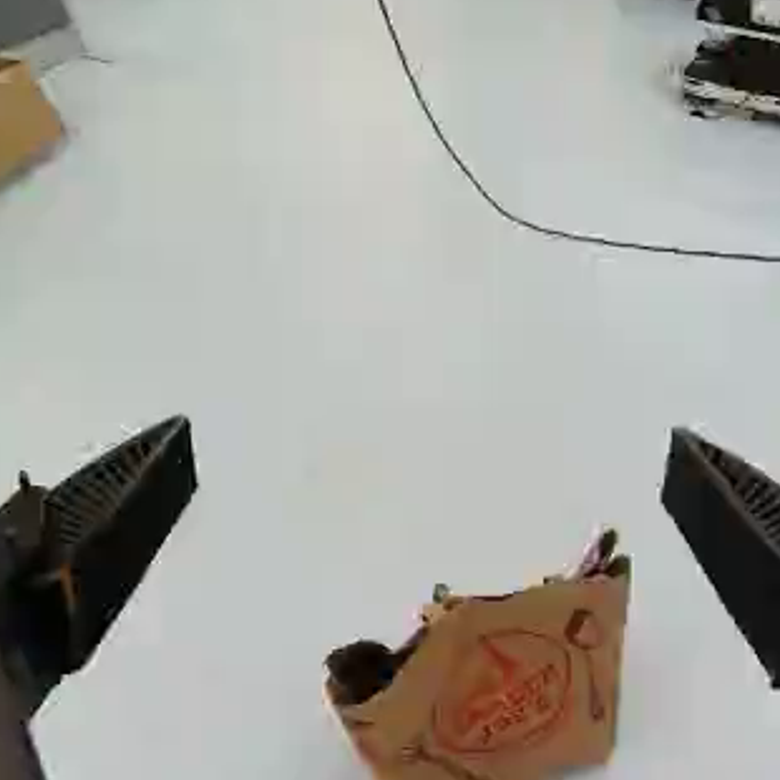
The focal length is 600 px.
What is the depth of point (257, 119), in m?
2.423
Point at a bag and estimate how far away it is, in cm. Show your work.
Position in the image: (494, 703)
Endpoints: (355, 746), (621, 633)
Size in the image = √((621 − 355)² + (746 − 633)²) = 289 px
Real size ≈ 33.4 cm
Depth = focal length × real size ÷ size in the image = 600 × 33.4 ÷ 289 = 69.3 cm
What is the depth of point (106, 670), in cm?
90.6
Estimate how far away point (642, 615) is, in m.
0.982
